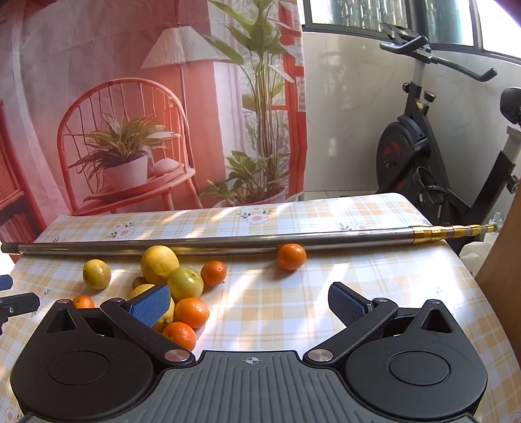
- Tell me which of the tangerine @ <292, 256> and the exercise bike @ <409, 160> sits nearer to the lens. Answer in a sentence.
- Of the exercise bike @ <409, 160> and the tangerine @ <292, 256>, the one nearer the lens is the tangerine.
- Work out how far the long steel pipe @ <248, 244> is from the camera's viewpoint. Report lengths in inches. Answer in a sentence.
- From where the picture was taken, the long steel pipe @ <248, 244> is about 13.8 inches away.
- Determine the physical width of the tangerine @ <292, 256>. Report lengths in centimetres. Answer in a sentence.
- The tangerine @ <292, 256> is approximately 4.0 centimetres in width.
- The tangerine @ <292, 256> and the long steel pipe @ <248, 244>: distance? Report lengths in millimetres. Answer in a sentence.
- Going straight from the tangerine @ <292, 256> to the long steel pipe @ <248, 244> covers 68 millimetres.
